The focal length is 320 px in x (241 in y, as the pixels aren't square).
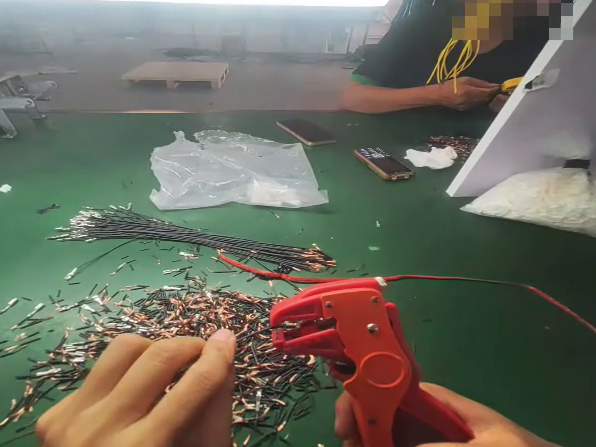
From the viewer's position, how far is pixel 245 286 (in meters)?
0.336

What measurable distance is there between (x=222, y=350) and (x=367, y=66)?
3.026 ft

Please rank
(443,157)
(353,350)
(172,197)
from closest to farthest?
(353,350) → (172,197) → (443,157)

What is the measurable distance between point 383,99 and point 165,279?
2.433ft

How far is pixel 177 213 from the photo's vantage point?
17.07 inches

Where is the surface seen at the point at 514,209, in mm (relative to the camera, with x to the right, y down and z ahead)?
(282, -27, 452)

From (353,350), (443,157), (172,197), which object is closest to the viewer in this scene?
(353,350)

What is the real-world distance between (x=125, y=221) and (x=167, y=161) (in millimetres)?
142

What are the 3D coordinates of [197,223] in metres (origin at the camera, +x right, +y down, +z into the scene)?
(-0.137, 0.000, 0.414)

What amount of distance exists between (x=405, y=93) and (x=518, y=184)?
446mm

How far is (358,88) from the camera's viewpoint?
0.811 metres

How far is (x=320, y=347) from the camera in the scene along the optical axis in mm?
184

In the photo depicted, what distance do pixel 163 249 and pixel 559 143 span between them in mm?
528

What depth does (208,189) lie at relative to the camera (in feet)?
1.457

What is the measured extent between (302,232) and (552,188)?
1.049ft

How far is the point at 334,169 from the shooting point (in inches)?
22.50

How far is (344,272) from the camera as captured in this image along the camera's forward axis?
0.368 m

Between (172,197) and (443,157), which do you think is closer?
(172,197)

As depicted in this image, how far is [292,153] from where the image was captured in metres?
0.569

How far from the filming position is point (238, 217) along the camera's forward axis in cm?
43.3

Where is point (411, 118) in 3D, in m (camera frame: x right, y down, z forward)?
(0.277, -0.350, 0.794)

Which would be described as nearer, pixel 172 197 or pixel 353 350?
pixel 353 350
